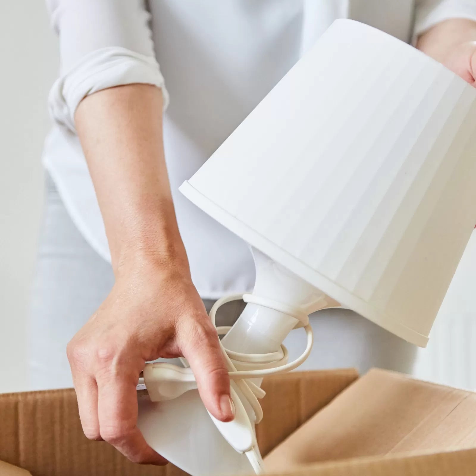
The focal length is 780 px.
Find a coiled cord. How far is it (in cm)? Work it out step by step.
Location: (260, 359)
Opposite edges: (254, 471), (266, 298)
Span in pixels = √((266 - 254)² + (471 - 298)²) = 173 px
True span ≈ 14.0 cm
Distance = focal length · true span / span in pixels = 780 · 14.0 / 173 = 63.1 cm
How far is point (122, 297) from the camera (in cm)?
63.4
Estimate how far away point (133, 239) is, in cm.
67.1
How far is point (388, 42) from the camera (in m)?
0.590
